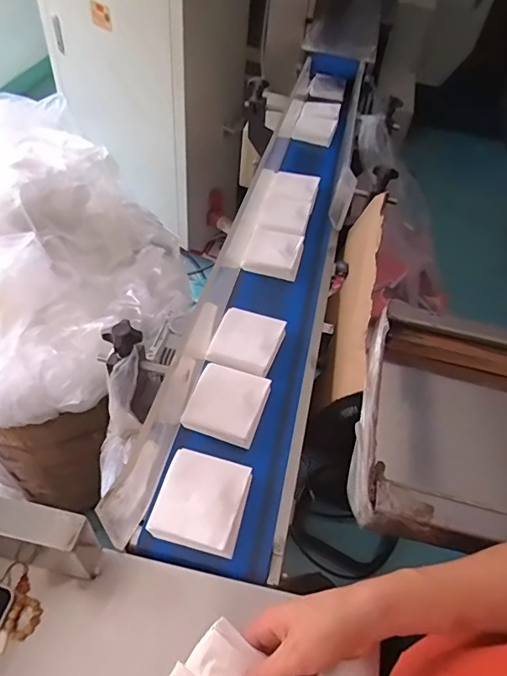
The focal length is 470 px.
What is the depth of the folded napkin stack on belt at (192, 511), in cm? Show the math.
Opposite edges: (215, 457), (189, 548)
True size ≈ 10.6 cm
Size in the image = √((215 - 189)² + (548 - 457)²) = 95 px
Distance from the camera = focal length · true size / size in the image = 470 · 10.6 / 95 = 52.4 cm
